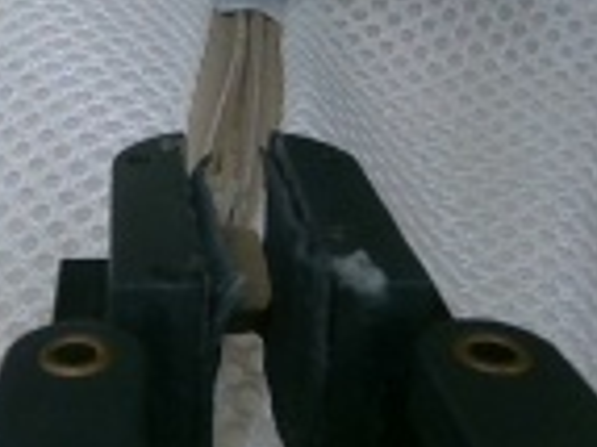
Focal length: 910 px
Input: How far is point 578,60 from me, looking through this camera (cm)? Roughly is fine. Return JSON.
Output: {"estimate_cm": 17}
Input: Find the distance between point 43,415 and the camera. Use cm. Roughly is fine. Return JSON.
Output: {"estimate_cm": 6}
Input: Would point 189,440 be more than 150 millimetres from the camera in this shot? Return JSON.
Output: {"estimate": false}
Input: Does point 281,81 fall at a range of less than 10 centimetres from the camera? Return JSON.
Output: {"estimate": false}
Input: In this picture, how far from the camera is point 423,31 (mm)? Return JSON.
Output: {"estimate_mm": 171}
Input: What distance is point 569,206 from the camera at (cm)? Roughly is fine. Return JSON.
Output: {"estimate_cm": 17}
